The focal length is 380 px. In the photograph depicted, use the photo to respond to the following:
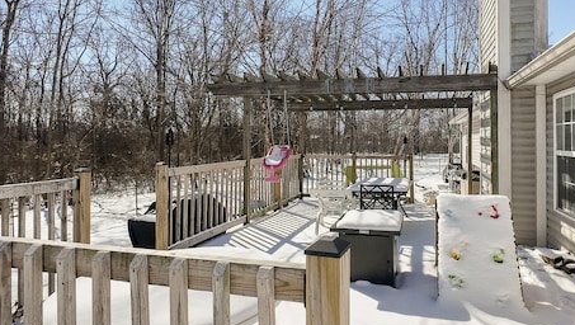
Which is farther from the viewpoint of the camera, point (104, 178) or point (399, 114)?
point (399, 114)

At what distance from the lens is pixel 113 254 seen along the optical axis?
1444 millimetres

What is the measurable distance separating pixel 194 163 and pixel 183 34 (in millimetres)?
3961

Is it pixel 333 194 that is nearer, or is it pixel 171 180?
pixel 171 180

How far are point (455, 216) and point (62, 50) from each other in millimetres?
11965

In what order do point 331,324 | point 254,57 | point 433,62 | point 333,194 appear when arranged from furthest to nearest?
point 433,62
point 254,57
point 333,194
point 331,324

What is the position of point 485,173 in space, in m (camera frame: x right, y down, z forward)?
(3.39, 0.18, 6.24)

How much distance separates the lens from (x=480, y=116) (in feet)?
22.7

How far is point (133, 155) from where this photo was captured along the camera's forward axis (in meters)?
13.5

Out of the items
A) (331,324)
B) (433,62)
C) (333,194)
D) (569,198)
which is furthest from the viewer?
(433,62)

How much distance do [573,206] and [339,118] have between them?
12251 millimetres

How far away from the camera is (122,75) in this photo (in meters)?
12.7

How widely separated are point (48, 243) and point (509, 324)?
3.01 metres

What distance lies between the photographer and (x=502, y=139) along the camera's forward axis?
484 centimetres

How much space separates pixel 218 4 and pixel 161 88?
3.11 m

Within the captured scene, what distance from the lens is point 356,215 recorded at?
13.5 feet

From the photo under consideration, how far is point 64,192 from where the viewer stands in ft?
10.8

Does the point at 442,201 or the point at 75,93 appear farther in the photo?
the point at 75,93

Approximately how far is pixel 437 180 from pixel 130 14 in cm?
1133

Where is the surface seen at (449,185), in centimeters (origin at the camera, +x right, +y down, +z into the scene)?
(405, 58, 916)

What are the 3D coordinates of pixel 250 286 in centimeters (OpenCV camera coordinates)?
(-11, 40, 126)

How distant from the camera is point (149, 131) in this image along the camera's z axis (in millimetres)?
13241

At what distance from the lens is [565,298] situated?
10.3ft
